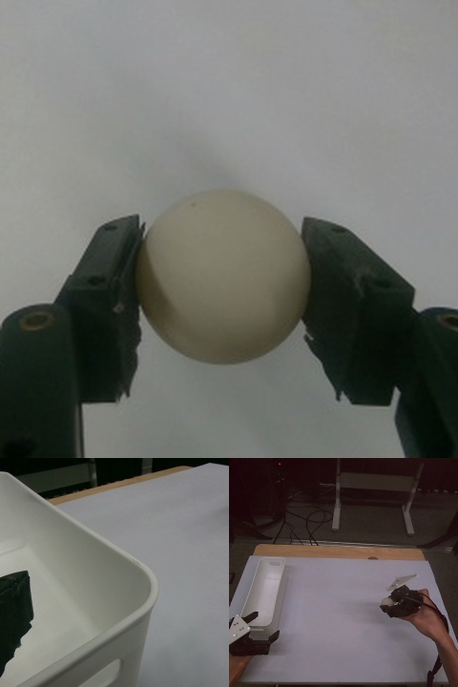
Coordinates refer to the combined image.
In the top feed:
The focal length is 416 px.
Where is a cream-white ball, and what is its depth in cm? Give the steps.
Position in the image: (224, 277)
Edge pixels: (224, 190), (224, 363)
Span in pixels = 363 - 190 = 173 px
Physical span ≈ 3.8 cm
Distance from the camera = focal length * physical span / span in pixels = 416 * 3.8 / 173 = 9.1 cm
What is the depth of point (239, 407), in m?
0.208
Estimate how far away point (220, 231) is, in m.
0.088
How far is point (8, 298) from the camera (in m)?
0.209
